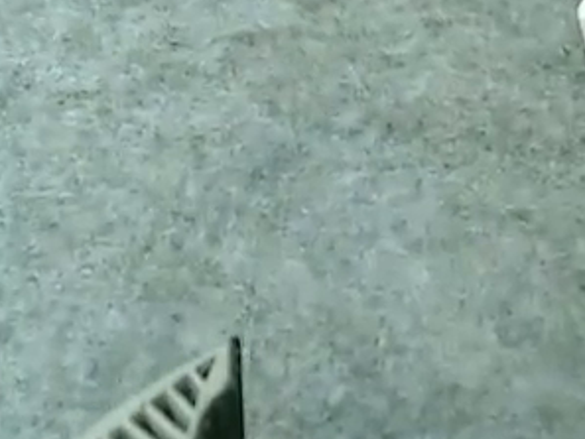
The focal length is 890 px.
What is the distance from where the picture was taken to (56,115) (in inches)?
7.86

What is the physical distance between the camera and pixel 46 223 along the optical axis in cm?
18.9

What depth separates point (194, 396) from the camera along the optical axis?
0.11 m

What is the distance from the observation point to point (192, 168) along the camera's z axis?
19.4cm

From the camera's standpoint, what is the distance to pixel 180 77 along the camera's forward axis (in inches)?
8.03

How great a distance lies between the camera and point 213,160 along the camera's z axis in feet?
0.64

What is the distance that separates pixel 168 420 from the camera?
0.334 ft

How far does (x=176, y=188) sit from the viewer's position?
192 mm

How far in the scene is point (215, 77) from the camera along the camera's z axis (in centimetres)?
20.4
